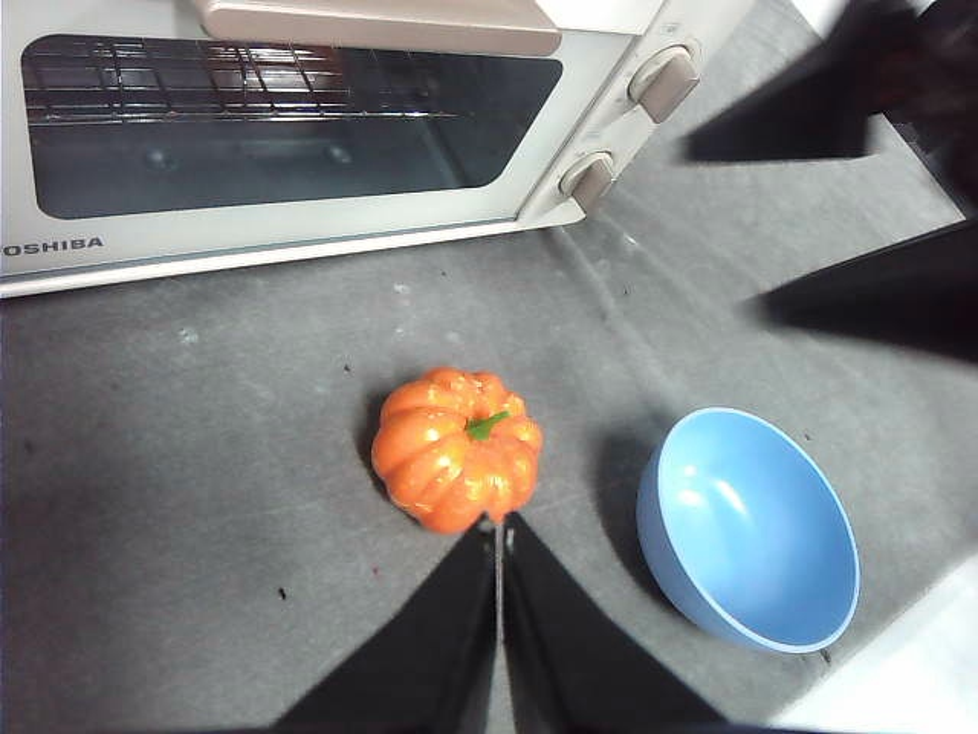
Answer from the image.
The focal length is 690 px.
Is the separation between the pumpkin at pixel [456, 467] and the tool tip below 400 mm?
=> yep
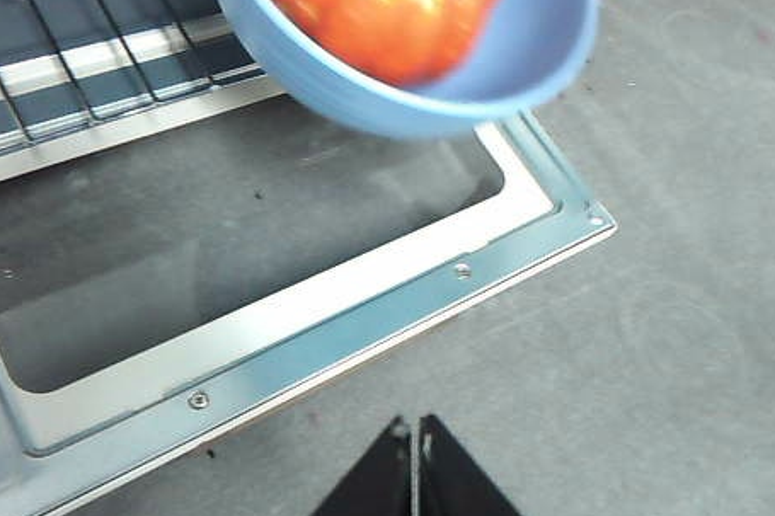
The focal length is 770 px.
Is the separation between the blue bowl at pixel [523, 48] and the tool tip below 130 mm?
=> nope
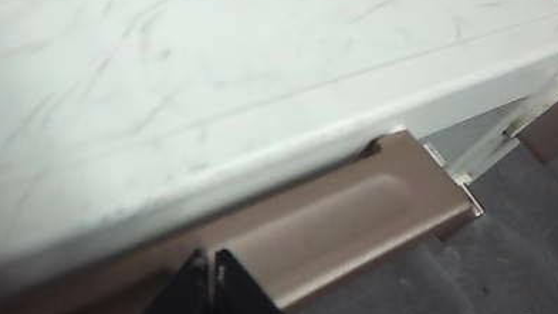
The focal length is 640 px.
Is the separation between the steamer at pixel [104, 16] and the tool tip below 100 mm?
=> yep
